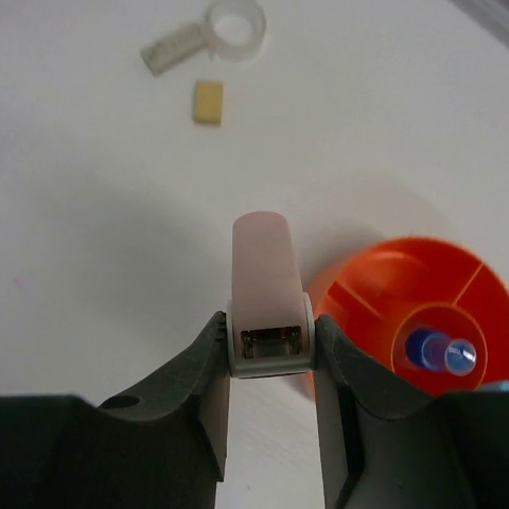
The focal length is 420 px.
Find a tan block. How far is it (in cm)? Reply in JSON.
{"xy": [209, 102], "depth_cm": 34.1}
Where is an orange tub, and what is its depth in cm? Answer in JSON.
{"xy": [378, 284], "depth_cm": 33.4}
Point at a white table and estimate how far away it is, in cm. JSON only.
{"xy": [62, 213], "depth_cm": 32.9}
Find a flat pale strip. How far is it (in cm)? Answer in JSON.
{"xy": [174, 48], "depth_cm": 34.0}
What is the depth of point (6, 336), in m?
0.318
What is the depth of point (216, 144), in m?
0.350
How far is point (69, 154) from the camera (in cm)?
33.3
